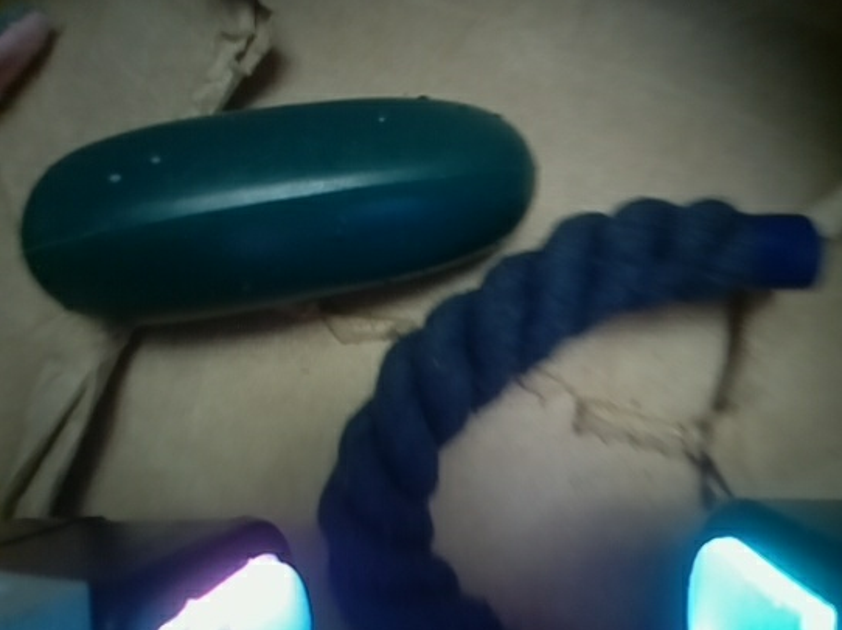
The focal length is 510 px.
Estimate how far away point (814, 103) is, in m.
0.093
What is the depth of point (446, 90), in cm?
8.7
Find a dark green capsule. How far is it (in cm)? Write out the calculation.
Pixel: (278, 204)
Endpoints: (261, 108), (293, 298)
Size in the image = sqrt((293 - 261)**2 + (298 - 108)**2) = 193 px
Physical size ~ 2.5 cm
Depth = focal length * physical size / size in the image = 510 * 2.5 / 193 = 6.6 cm
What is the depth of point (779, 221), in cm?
7.4
